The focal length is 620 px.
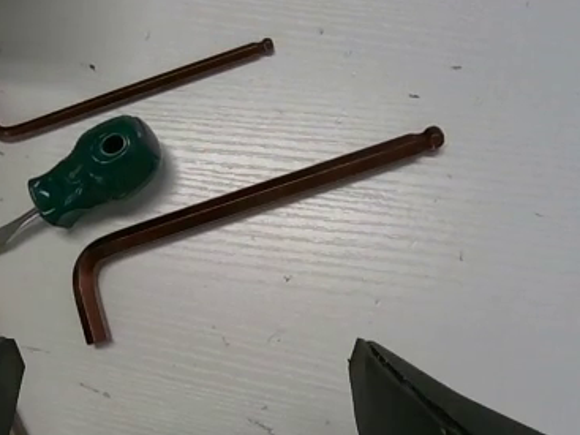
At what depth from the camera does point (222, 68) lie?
0.29 metres

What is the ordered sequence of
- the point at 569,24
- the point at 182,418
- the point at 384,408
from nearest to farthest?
the point at 384,408 → the point at 182,418 → the point at 569,24

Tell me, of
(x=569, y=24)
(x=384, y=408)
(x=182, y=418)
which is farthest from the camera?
(x=569, y=24)

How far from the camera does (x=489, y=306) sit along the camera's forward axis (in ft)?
0.90

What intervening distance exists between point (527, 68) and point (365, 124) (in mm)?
72

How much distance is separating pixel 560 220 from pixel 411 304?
2.80 inches

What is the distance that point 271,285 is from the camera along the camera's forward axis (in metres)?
0.28

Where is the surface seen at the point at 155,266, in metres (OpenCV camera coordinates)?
(-0.062, 0.023, 0.280)

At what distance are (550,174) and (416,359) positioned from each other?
9.7 cm

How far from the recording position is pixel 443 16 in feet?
0.97

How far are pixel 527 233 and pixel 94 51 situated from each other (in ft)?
0.70

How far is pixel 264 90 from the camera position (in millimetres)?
293

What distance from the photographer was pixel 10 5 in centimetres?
30.6

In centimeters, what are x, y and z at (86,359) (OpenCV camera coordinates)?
(-9.5, 6.6, 27.4)

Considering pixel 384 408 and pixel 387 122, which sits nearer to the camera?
pixel 384 408

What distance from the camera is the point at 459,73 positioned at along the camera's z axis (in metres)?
0.29

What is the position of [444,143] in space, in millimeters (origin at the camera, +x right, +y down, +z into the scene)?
(67, -32, 285)

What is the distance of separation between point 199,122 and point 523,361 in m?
0.18

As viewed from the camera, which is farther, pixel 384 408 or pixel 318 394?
pixel 318 394

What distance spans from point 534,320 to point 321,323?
0.09m

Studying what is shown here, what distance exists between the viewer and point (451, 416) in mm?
97

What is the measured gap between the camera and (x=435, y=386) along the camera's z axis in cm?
11.5
